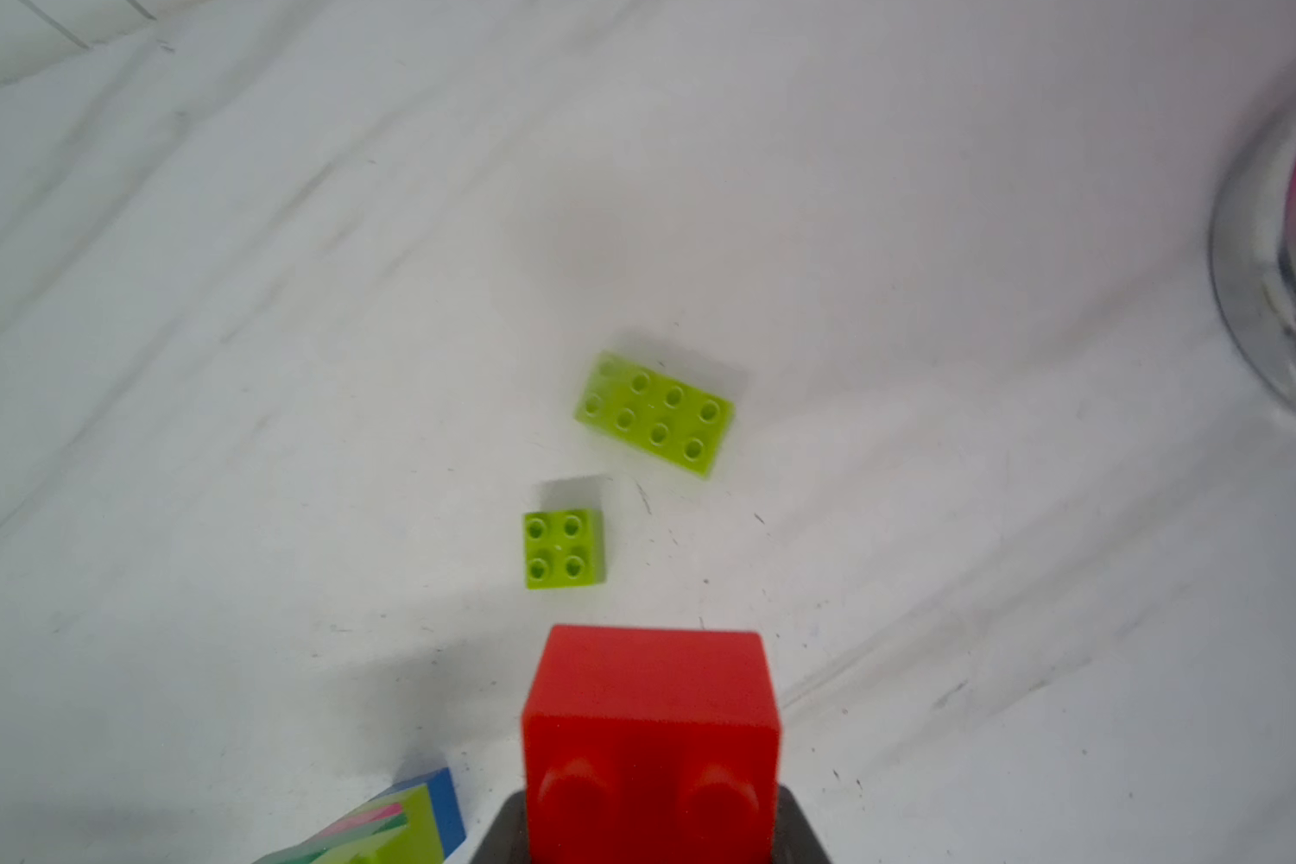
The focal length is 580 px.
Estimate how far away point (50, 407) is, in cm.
34.2
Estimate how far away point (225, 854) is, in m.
0.29
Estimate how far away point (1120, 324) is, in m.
0.24
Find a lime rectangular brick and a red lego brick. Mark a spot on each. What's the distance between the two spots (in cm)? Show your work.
Lime rectangular brick: at (636, 406), depth ≈ 25.3 cm
Red lego brick: at (654, 730), depth ≈ 7.6 cm
Difference across the image ≈ 6.3 cm
Depth difference = 25.3 − 7.6 = 17.7 cm
Distance = √(difference across the image² + depth difference²) = √(6.3² + 17.7²) = 18.8 cm
